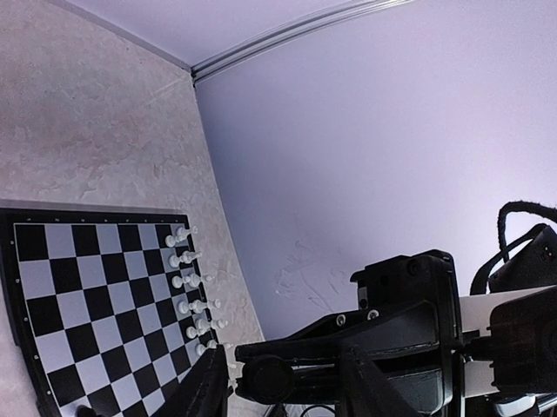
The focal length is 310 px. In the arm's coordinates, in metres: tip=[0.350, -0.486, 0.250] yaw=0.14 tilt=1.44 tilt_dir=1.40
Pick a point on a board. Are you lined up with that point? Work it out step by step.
Board: pixel (91, 297)
Spot straight below the gripper: (283, 360)
Error right in the image ~ 0.049 m, ignoring height (the point only appears left of the landing spot because of the viewpoint)
Error up in the image ~ 0.087 m
Image right, in the arm's axes = (cos(yaw), sin(yaw)) = (cos(0.14), sin(0.14)) = (0.990, 0.140)
Image up, in the arm's axes = (-sin(yaw), cos(yaw)) = (-0.140, 0.990)
Move = error right * image right + error up * image up = 0.049 * (0.990, 0.140) + 0.087 * (-0.140, 0.990) = (0.036, 0.093) m
Goal = tip + move = (0.350, -0.486) + (0.036, 0.093) = (0.386, -0.393) m
Distance to move = sqrt(0.036**2 + 0.093**2) = 0.100 m
Lined up (within 0.02 m)? 0.100 >= 0.02, so no
